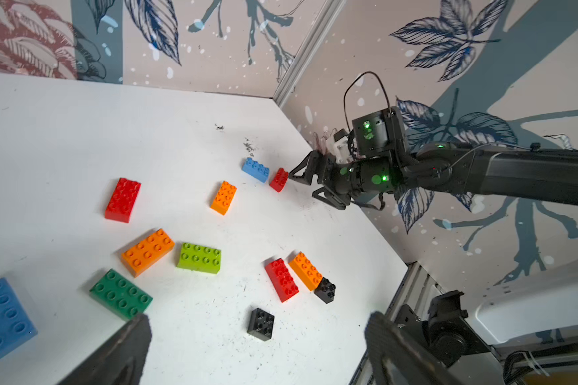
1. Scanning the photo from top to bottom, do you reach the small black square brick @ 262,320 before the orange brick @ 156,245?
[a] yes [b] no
[b]
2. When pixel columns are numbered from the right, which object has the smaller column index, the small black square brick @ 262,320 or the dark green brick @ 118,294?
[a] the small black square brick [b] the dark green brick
[a]
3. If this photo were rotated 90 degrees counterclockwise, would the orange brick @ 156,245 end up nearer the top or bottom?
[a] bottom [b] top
[a]
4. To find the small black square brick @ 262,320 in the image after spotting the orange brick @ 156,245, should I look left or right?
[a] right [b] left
[a]
